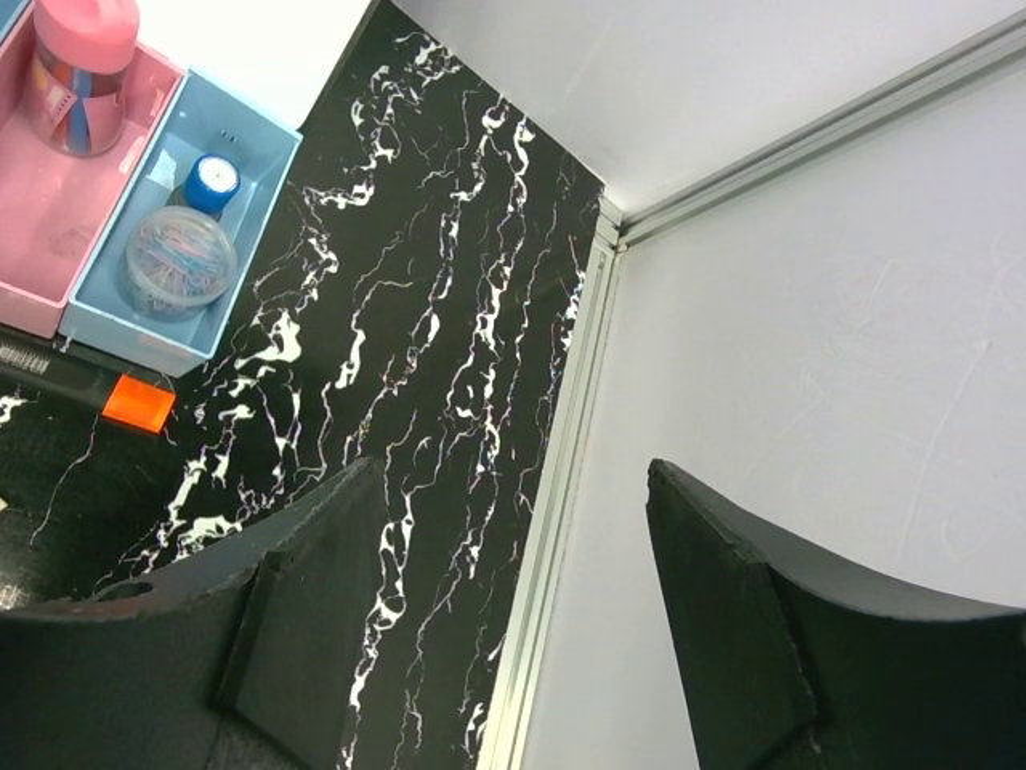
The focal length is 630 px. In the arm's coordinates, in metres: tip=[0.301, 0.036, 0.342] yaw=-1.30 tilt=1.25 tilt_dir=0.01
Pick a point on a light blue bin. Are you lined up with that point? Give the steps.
Light blue bin: at (209, 119)
Spot straight below the gripper: (203, 538)
Gap right in the image ≈ -0.042 m
Gap up in the image ≈ 0.266 m
Image right, in the arm's axes = (cos(yaw), sin(yaw)) = (cos(-1.30), sin(-1.30)) = (0.267, -0.964)
Image up, in the arm's axes = (-sin(yaw), cos(yaw)) = (0.964, 0.267)
Move = gap right * image right + gap up * image up = -0.042 * (0.267, -0.964) + 0.266 * (0.964, 0.267) = (0.245, 0.112) m
New position = tip + move = (0.301, 0.036) + (0.245, 0.112) = (0.546, 0.148) m
Length of the move = sqrt(0.245^2 + 0.112^2) = 0.269 m
Lined up (within 0.02 m)? 0.269 >= 0.02, so no
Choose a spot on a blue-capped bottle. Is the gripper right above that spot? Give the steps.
Blue-capped bottle: at (209, 188)
Spot straight below the gripper: (203, 538)
Gap right in the image ≈ -0.038 m
Gap up in the image ≈ 0.204 m
Image right, in the arm's axes = (cos(yaw), sin(yaw)) = (cos(-1.30), sin(-1.30)) = (0.267, -0.964)
Image up, in the arm's axes = (-sin(yaw), cos(yaw)) = (0.964, 0.267)
Move = gap right * image right + gap up * image up = -0.038 * (0.267, -0.964) + 0.204 * (0.964, 0.267) = (0.187, 0.091) m
New position = tip + move = (0.301, 0.036) + (0.187, 0.091) = (0.488, 0.127) m
Length of the move = sqrt(0.187^2 + 0.091^2) = 0.208 m
Lined up (within 0.02 m)? 0.208 >= 0.02, so no
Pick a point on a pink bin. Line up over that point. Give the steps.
Pink bin: at (58, 199)
Spot straight below the gripper: (203, 538)
Gap right in the image ≈ -0.112 m
Gap up in the image ≈ 0.200 m
Image right, in the arm's axes = (cos(yaw), sin(yaw)) = (cos(-1.30), sin(-1.30)) = (0.267, -0.964)
Image up, in the arm's axes = (-sin(yaw), cos(yaw)) = (0.964, 0.267)
Move = gap right * image right + gap up * image up = -0.112 * (0.267, -0.964) + 0.200 * (0.964, 0.267) = (0.163, 0.161) m
New position = tip + move = (0.301, 0.036) + (0.163, 0.161) = (0.464, 0.197) m
Length of the move = sqrt(0.163^2 + 0.161^2) = 0.229 m
Lined up to begin with (within 0.02 m)? 0.229 >= 0.02, so no
